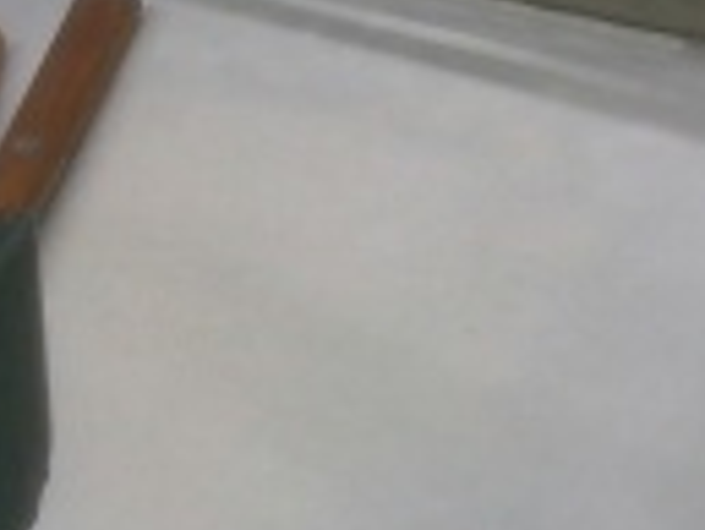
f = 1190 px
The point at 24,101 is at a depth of 269 mm.
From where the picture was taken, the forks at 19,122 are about 263 mm away.
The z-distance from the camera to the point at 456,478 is 192 mm.
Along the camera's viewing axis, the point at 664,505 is 181 mm out.
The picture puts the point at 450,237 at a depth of 227 mm.
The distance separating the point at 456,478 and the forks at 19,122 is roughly 133 mm.
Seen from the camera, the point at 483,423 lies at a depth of 198 mm.
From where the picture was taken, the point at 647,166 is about 227 mm away.
